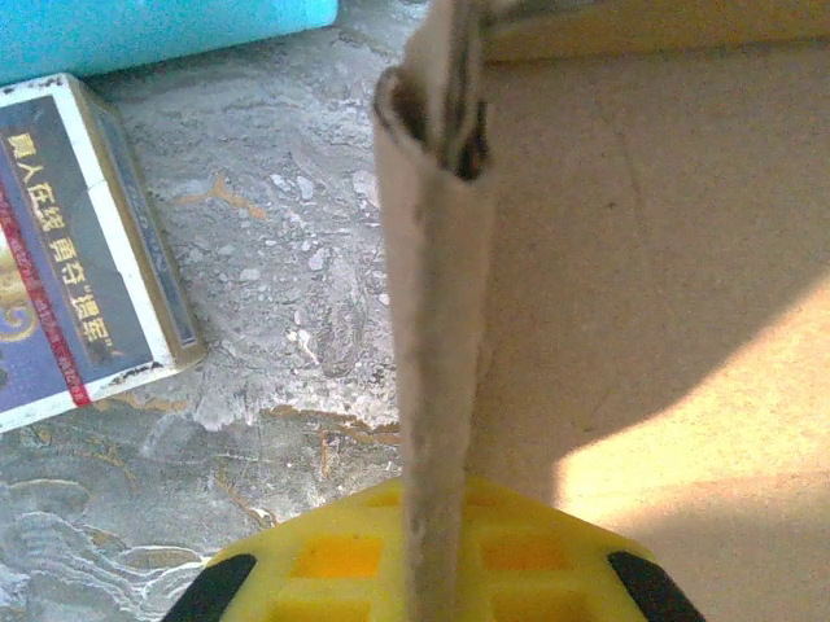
As the gripper's camera sees it, which way, up or down, to aim at the small printed box at pixel column 96, row 320? Answer: up
What two moves in the plane perpendicular to the gripper's axis would put the TCP in line with the blue cylinder at pixel column 82, row 38 in centimeters? Digits only. Count right and up as positive. Answer: -6.2, 7.7
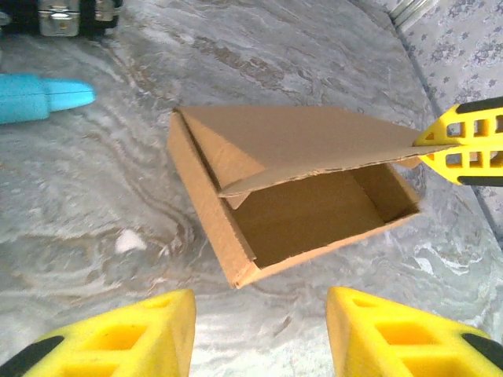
As the gripper's camera sees it, which way, up or down, to aim at the black case at pixel column 20, row 21? Answer: up
What two moves in the plane perpendicular to the gripper's axis would put the TCP in line with the blue pen at pixel column 30, row 97 in centimeters? Digits only. Use signs: + is right and up. Answer: -15.8, 3.8
